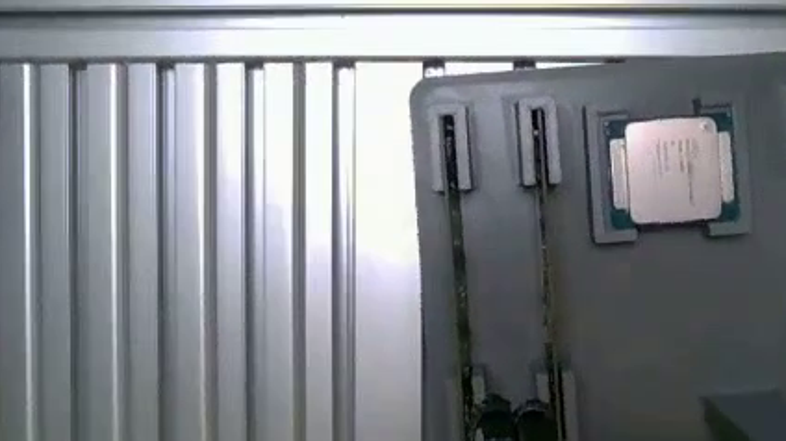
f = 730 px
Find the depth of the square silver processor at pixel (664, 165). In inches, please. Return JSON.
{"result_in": 11.6}
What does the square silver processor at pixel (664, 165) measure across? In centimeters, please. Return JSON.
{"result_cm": 4.3}
